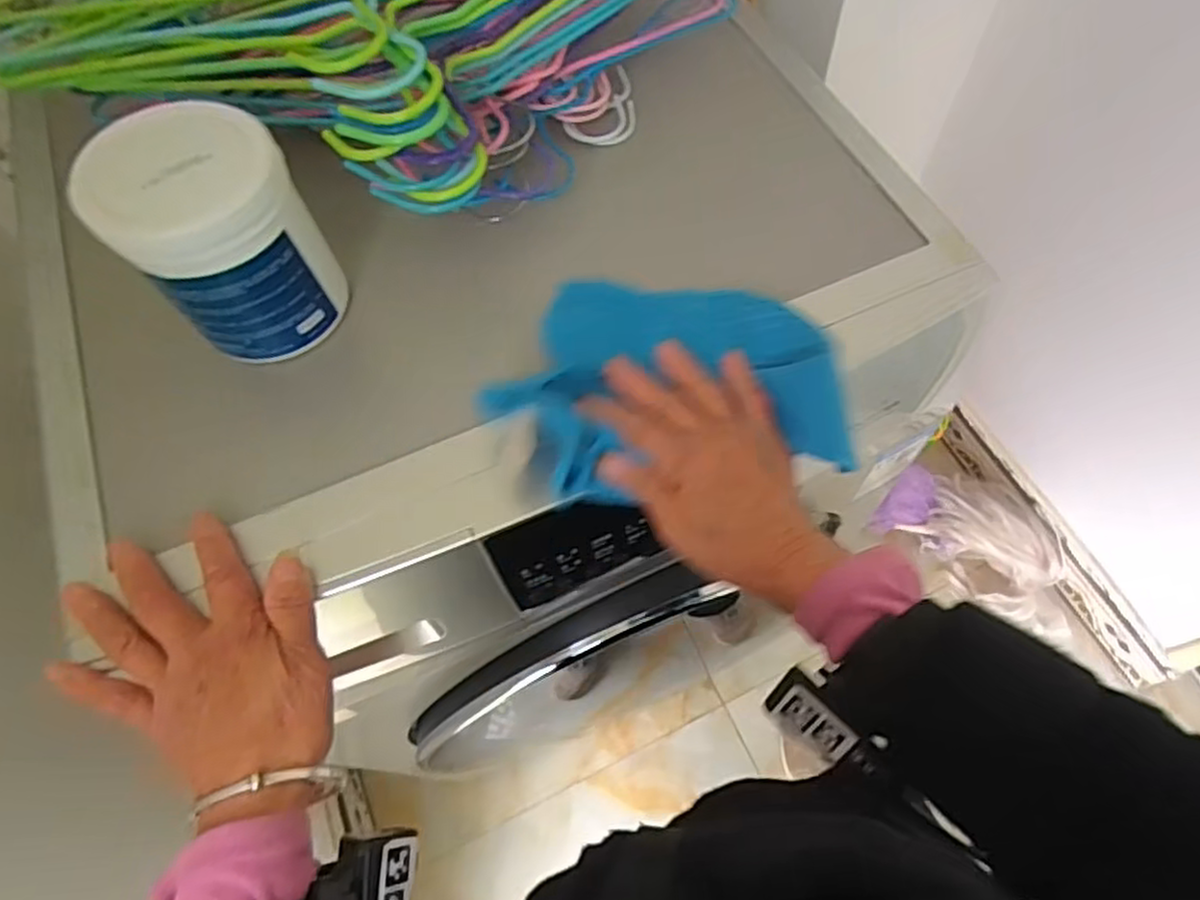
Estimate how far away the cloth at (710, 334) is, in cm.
40.4
